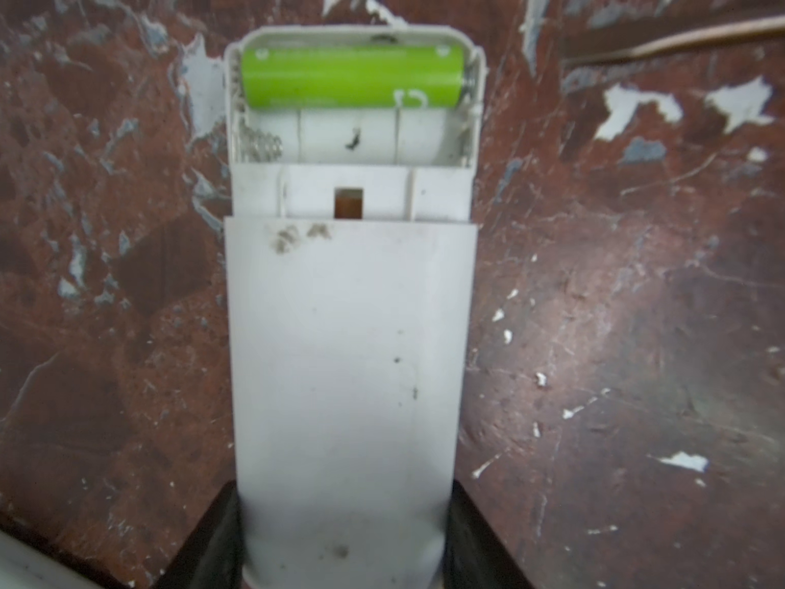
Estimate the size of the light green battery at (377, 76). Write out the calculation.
Real size: about 4.3 cm
Edges: (242, 78), (463, 75)
Size in the image = sqrt((463 - 242)^2 + (78 - 75)^2) = 221 px
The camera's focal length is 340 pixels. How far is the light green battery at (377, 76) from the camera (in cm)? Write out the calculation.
Depth = focal length * real size / size in the image = 340 * 4.3 / 221 = 6.6 cm
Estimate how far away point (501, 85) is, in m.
0.08
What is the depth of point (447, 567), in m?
0.09
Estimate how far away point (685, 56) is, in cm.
7.4
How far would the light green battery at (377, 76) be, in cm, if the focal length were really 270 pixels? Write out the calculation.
Depth = focal length * real size / size in the image = 270 * 4.3 / 221 = 5.3 cm
